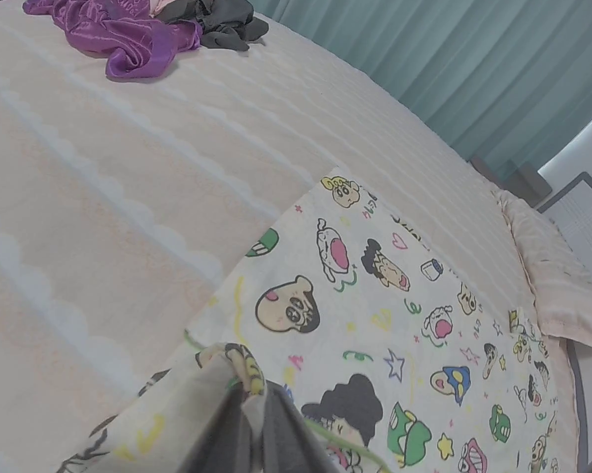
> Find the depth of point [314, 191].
Approximately 252 millimeters.
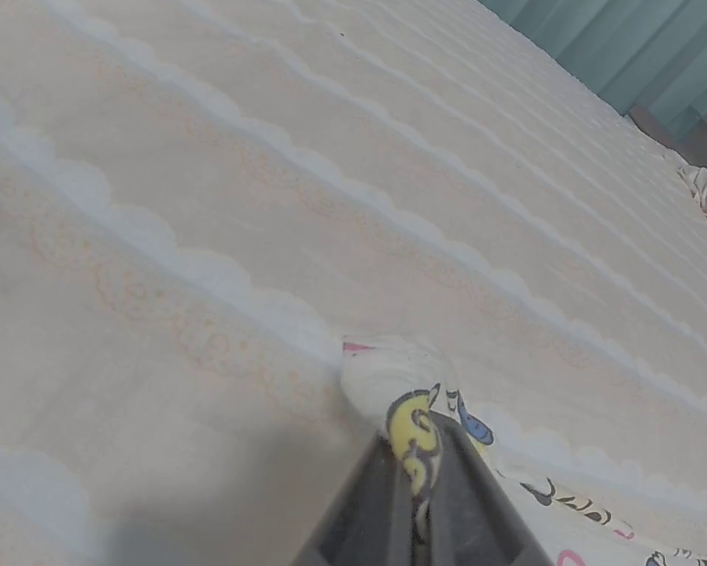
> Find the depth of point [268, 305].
Approximately 126 millimeters.
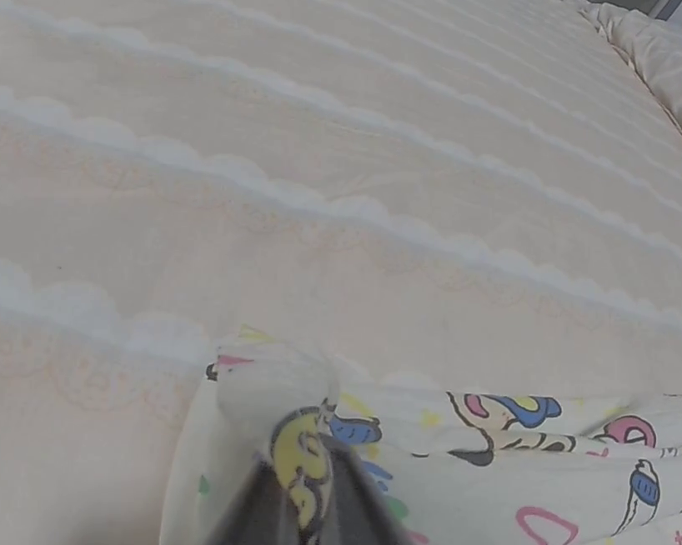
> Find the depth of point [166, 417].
Approximately 114 millimeters.
